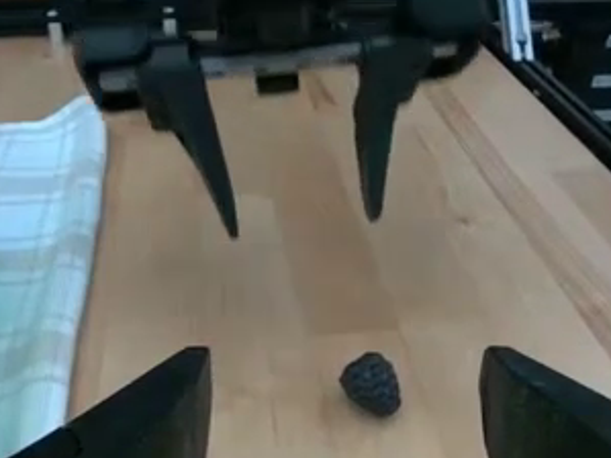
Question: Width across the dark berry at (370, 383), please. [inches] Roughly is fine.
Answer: approx. 1 inch

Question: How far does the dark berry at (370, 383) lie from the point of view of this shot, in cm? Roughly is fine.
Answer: approx. 28 centimeters

